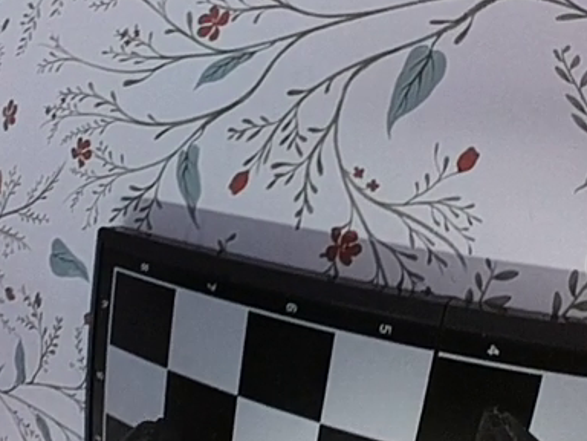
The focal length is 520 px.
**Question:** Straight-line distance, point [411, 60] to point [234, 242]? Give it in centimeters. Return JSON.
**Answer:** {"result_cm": 9.2}

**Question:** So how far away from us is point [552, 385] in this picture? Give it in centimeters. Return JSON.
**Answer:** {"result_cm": 13.1}

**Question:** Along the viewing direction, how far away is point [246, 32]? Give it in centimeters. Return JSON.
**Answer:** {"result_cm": 19.5}

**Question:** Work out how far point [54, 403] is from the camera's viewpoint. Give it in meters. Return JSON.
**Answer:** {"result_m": 0.245}

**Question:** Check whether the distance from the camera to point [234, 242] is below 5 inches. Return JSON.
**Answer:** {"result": false}

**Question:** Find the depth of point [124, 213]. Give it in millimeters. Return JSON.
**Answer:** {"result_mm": 221}

